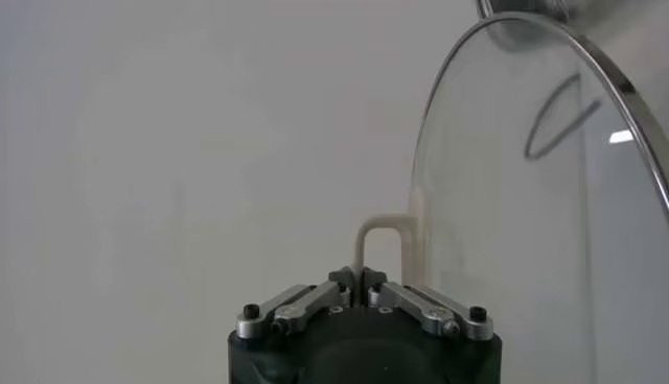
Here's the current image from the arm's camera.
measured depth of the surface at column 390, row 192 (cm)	49
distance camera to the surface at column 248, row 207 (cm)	49
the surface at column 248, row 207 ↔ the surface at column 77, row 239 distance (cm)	26
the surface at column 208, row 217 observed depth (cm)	49
